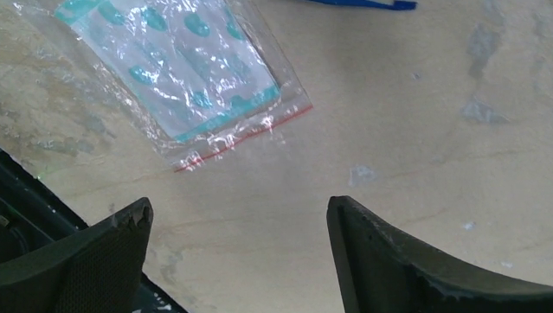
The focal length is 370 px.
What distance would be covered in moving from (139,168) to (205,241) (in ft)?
0.24

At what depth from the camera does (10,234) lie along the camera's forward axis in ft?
0.74

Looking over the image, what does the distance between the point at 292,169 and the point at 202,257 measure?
103 millimetres

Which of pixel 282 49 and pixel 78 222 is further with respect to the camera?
pixel 78 222

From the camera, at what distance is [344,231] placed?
139mm

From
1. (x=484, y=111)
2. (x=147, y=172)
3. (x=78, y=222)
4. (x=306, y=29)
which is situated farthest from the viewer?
(x=78, y=222)

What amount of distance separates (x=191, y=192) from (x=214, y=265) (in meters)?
0.07

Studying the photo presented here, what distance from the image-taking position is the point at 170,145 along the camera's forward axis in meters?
0.21

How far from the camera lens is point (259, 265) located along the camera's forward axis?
0.891 feet

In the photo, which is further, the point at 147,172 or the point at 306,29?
the point at 147,172

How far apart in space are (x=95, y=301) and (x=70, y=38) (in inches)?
5.21

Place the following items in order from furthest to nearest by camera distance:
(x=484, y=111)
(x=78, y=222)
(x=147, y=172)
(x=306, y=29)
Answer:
(x=78, y=222) > (x=147, y=172) > (x=484, y=111) > (x=306, y=29)

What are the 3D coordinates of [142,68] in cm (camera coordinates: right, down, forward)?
(-6.7, -4.4, 18.1)

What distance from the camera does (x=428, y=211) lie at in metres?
0.24

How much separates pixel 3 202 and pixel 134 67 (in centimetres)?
13.1

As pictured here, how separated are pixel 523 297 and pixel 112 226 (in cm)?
10.1

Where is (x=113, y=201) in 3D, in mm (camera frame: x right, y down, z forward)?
(-105, 29, 237)

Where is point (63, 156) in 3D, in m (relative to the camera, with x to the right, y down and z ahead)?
(-0.127, 0.000, 0.216)

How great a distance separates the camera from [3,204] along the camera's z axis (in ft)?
0.74

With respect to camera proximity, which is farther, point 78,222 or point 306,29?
point 78,222

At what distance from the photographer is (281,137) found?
0.20 metres

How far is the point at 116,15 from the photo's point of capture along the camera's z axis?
165 mm

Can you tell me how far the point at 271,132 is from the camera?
203 mm
